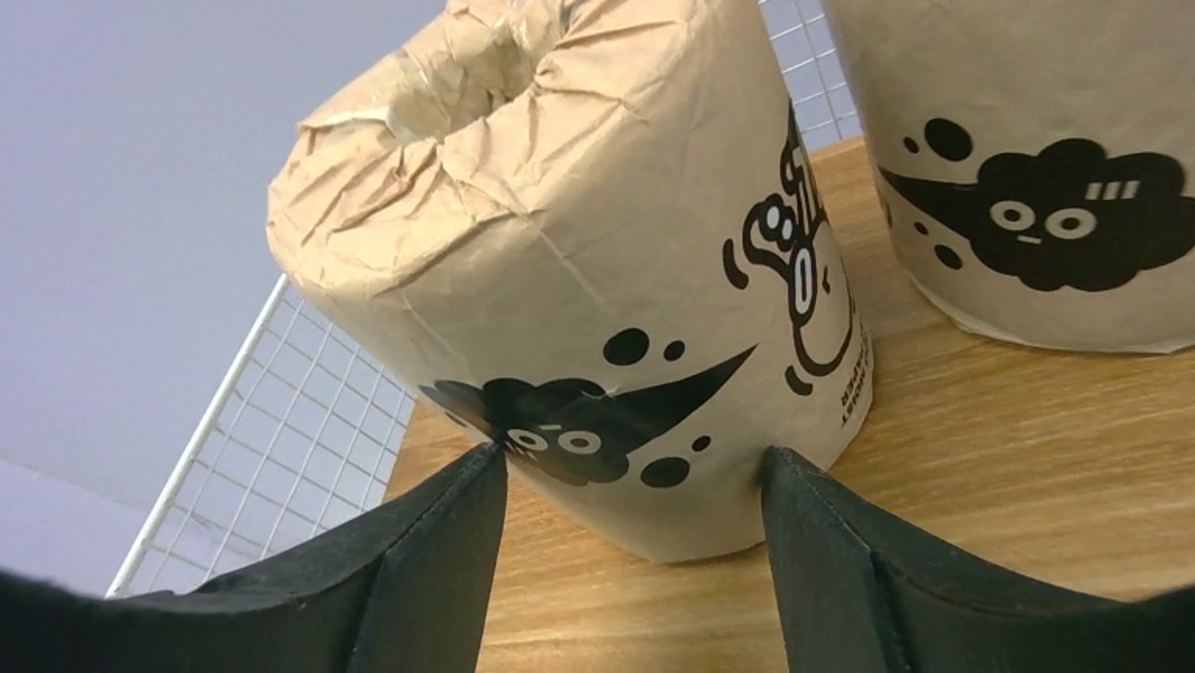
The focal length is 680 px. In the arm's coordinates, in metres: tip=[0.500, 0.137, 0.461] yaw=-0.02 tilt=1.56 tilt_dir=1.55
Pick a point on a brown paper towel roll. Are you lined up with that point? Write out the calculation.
Brown paper towel roll: at (551, 227)
Where the gripper would land if lowered straight down: (631, 456)
Gap right in the image ≈ 0.023 m (measured in the arm's xy plane; from this camera angle, the point appears left of the landing spot)
Gap up in the image ≈ -0.008 m (measured in the arm's xy plane; from this camera angle, the point appears above the landing spot)
Image right, in the arm's axes = (cos(yaw), sin(yaw)) = (cos(-0.02), sin(-0.02)) = (1.000, -0.020)
Image up, in the arm's axes = (-sin(yaw), cos(yaw)) = (0.020, 1.000)
Move = gap right * image right + gap up * image up = 0.023 * (1.000, -0.020) + (-0.008) * (0.020, 1.000) = (0.023, -0.008) m
Goal = tip + move = (0.500, 0.137) + (0.023, -0.008) = (0.523, 0.129) m
Distance to move = sqrt(0.023^2 + (-0.008)^2) = 0.024 m
Lined up (within 0.02 m)? 0.024 >= 0.02, so no
